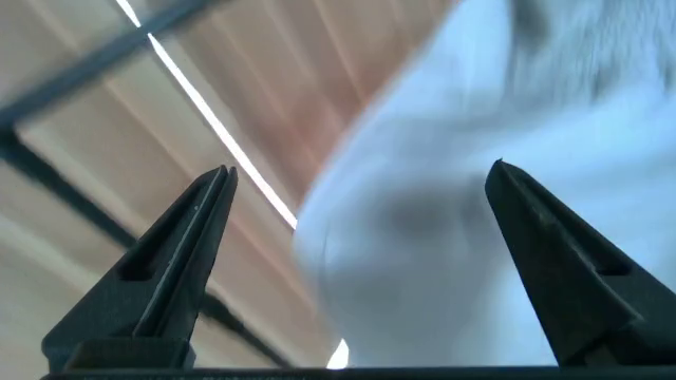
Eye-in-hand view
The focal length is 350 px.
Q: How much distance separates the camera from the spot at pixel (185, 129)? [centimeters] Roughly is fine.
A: approx. 60 centimeters
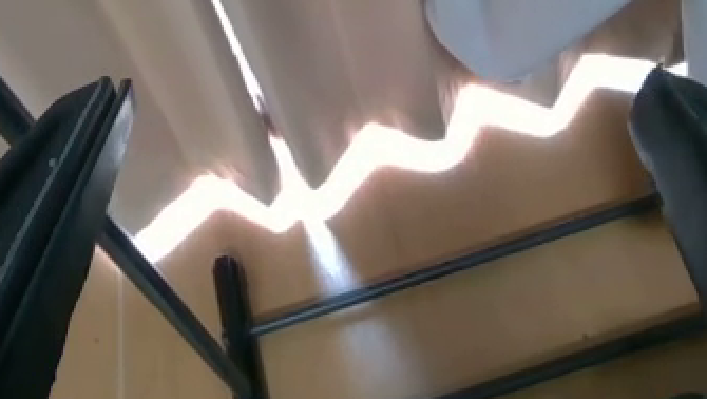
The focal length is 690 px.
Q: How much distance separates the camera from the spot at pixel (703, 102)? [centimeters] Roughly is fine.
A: approx. 16 centimeters
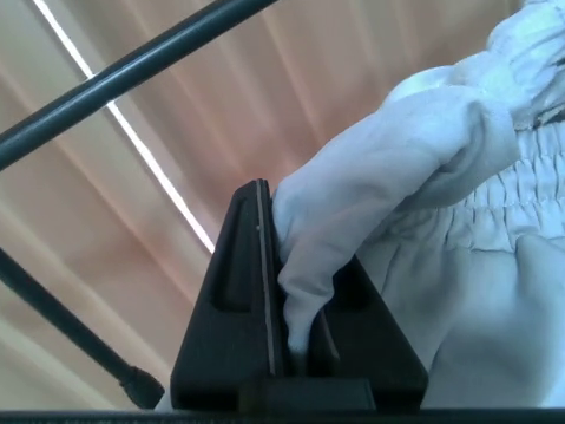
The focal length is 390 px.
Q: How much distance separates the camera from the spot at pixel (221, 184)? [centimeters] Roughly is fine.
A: approx. 64 centimeters
